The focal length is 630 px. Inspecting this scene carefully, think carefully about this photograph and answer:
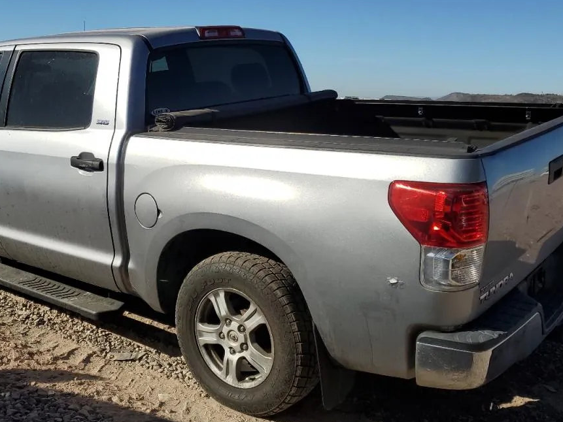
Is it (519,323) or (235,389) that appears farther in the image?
(235,389)

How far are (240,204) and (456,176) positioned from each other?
1.01m

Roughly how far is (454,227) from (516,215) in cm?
50

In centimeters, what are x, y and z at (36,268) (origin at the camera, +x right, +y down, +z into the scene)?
(-180, 43, 451)

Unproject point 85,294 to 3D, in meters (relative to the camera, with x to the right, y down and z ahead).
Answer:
(-1.27, 0.54, 3.99)

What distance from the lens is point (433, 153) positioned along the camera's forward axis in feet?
8.33

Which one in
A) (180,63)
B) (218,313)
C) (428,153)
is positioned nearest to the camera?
(428,153)

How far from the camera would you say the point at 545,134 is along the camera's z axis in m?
3.13

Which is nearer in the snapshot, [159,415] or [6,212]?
[159,415]

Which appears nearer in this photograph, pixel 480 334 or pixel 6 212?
pixel 480 334

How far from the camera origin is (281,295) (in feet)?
9.71

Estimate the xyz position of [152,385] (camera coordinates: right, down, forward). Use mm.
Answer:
(-753, 1017, 3602)

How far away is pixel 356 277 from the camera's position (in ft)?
8.83

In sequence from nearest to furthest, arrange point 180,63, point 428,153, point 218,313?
point 428,153, point 218,313, point 180,63

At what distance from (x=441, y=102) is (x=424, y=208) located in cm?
233

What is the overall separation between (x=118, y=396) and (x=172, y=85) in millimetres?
1885

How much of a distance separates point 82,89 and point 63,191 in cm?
63

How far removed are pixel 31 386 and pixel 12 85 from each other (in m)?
2.05

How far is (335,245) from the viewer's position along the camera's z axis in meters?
2.71

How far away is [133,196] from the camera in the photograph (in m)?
3.44

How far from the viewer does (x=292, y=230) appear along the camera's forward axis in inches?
112

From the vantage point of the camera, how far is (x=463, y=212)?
250cm

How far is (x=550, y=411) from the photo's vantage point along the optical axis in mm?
3424
